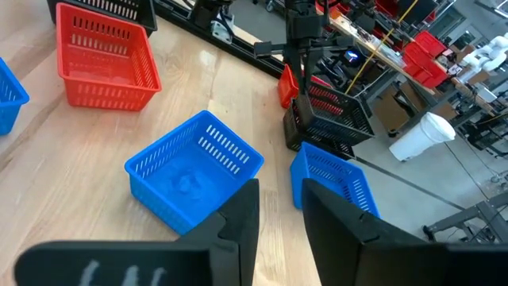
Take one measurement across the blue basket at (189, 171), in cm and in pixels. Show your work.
Real span ≈ 14.9 cm
Edges: (146, 207), (232, 131)
Span in the image = √((232 - 146)² + (207 - 131)²) = 115 px
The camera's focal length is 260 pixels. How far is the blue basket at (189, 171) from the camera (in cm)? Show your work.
Distance from the camera = focal length · real span / span in the image = 260 · 14.9 / 115 = 33.7 cm
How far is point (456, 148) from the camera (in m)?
4.593
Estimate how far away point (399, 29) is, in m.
3.266
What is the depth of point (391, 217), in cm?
213.3
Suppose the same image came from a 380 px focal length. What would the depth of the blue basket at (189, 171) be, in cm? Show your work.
Distance from the camera = focal length · real span / span in the image = 380 · 14.9 / 115 = 49.2 cm
